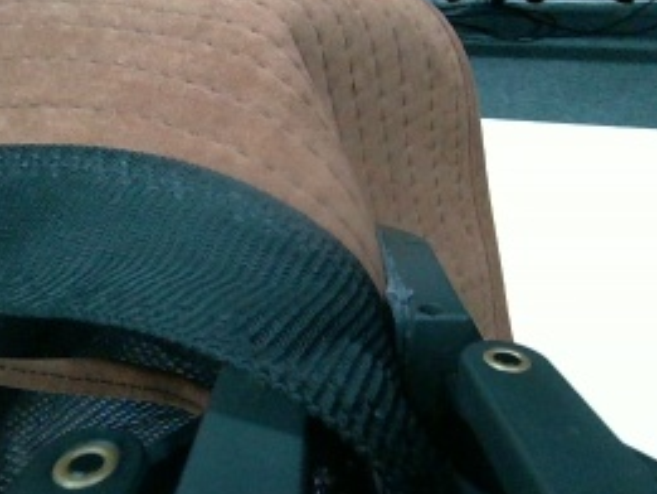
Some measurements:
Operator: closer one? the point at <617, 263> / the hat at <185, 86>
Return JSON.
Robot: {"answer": "hat at <185, 86>"}
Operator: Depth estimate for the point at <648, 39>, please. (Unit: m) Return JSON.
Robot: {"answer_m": 1.693}
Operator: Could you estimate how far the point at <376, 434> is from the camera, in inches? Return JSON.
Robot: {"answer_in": 2.7}
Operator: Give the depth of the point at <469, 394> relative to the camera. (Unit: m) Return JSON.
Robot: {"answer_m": 0.071}
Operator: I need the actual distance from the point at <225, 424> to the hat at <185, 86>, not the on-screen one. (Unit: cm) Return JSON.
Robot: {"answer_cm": 6.6}
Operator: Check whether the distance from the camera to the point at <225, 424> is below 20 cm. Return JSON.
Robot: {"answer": true}
